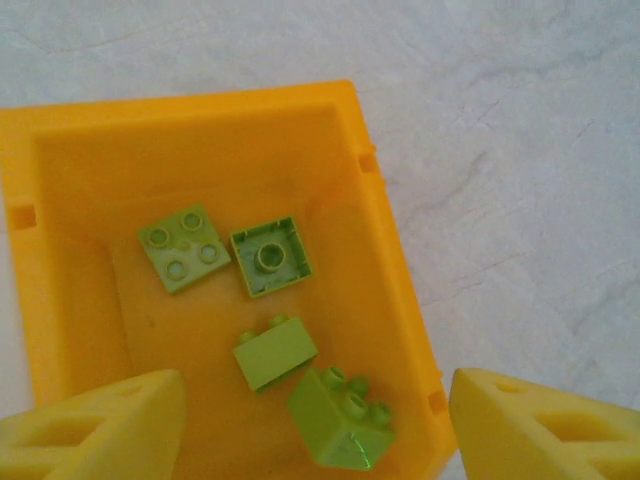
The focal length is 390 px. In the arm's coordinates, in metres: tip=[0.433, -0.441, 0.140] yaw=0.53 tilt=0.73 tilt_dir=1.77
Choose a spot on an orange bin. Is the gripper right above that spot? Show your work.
Orange bin: at (60, 150)
Going straight down, the gripper lands at: (262, 363)
Gap right in the image ≈ -0.075 m
Gap up in the image ≈ 0.070 m
Image right, in the arm's axes = (cos(yaw), sin(yaw)) = (cos(0.53), sin(0.53)) = (0.863, 0.506)
Image up, in the arm's axes = (-sin(yaw), cos(yaw)) = (-0.506, 0.863)
Move = gap right × image right + gap up × image up = -0.075 × (0.863, 0.506) + 0.070 × (-0.506, 0.863) = (-0.100, 0.022) m
New position = tip + move = (0.433, -0.441) + (-0.100, 0.022) = (0.333, -0.419) m
Length of the move = √((-0.100)² + 0.022²) = 0.102 m
Lined up (within 0.02 m)? 0.102 ≥ 0.02, so no
